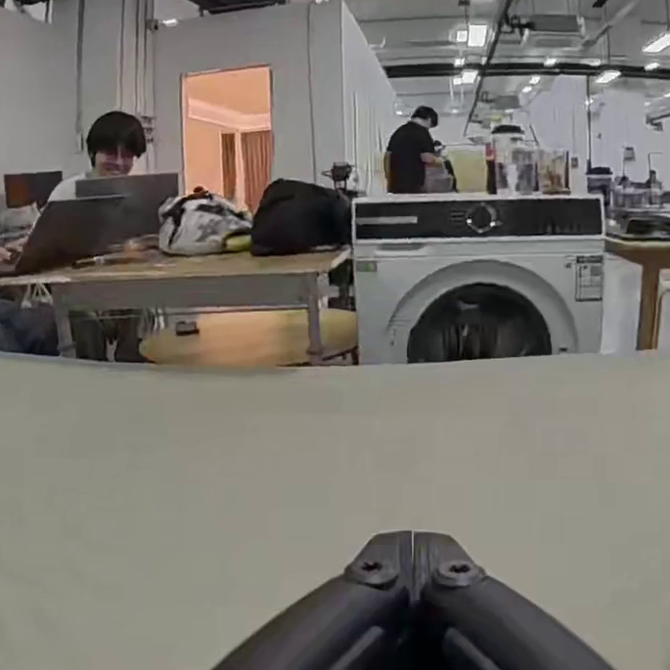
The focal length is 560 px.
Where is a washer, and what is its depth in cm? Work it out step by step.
Position in the image: (453, 276)
Edges: (355, 280), (602, 272)
Size in the image = sqrt((602 - 355)^2 + (280 - 272)^2) = 247 px
Actual size: about 57.6 cm
Distance from the camera = focal length * actual size / size in the image = 560 * 57.6 / 247 = 130.6 cm
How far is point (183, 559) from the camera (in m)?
0.413
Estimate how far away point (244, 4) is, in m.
5.631
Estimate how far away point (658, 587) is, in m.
0.363
